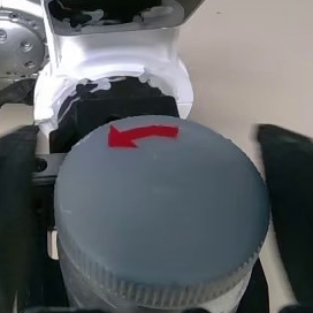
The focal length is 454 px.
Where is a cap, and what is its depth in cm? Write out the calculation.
Location: (161, 205)
Edge pixels: (55, 212), (268, 212)
Size in pixels = 268 - 55 = 213 px
Actual size ~ 5.1 cm
Distance from the camera = focal length * actual size / size in pixels = 454 * 5.1 / 213 = 10.9 cm
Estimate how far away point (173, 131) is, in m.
0.129
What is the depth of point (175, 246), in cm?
10.3
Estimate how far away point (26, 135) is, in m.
0.116
